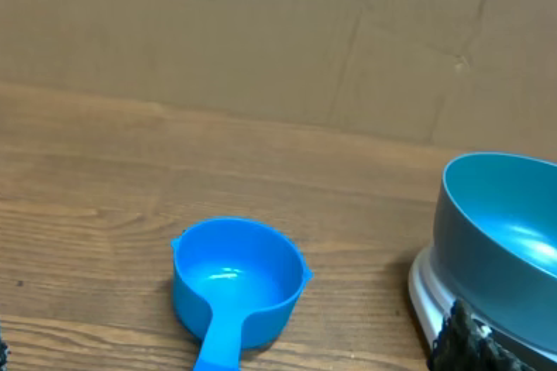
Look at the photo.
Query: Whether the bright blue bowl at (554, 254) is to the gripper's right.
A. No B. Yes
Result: B.
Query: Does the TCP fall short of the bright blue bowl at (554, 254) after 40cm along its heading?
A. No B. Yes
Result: A.
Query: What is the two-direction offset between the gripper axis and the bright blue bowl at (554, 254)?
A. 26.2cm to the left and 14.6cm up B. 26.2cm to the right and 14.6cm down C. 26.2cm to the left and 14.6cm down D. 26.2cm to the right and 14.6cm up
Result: B.
